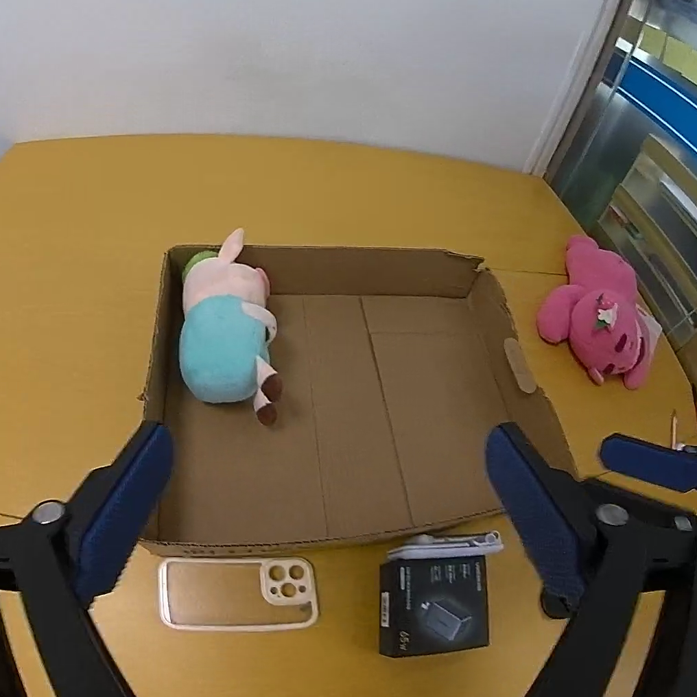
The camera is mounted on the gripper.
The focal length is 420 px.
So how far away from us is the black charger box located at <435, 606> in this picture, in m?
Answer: 0.292
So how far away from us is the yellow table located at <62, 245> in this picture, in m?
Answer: 0.543
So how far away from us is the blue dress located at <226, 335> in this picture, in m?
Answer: 0.386
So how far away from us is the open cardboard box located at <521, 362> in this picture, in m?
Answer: 0.460
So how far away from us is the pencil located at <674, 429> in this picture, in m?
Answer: 0.509
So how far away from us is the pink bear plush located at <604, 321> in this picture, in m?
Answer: 0.498
